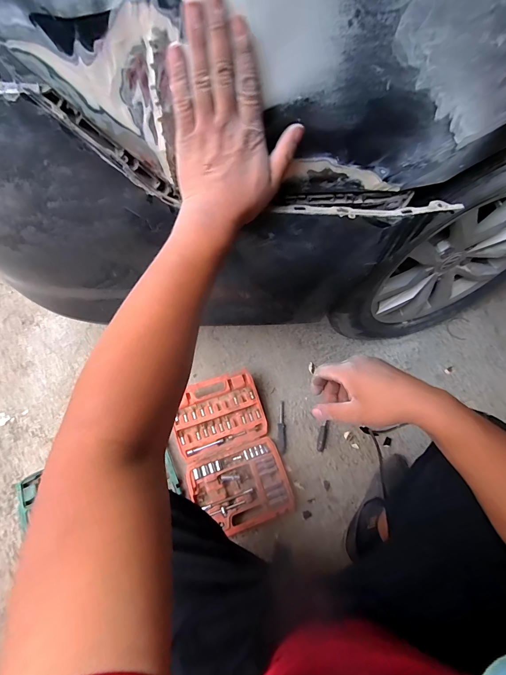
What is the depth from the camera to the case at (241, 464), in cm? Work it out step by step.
Edge pixels: (200, 382), (253, 528)
Physical span across the view ≈ 41.7 cm
Apparent span = sqrt((253 - 200)^2 + (528 - 382)^2) = 155 px
Focal length ≈ 320 px
Distance = focal length * physical span / apparent span = 320 * 41.7 / 155 = 86.1 cm
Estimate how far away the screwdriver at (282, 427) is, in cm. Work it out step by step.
Edge pixels: (282, 401), (281, 454)
Physical span across the view ≈ 15.4 cm
Apparent span = sqrt((282 - 281)^2 + (454 - 401)^2) = 53 px
Distance = focal length * physical span / apparent span = 320 * 15.4 / 53 = 93.0 cm
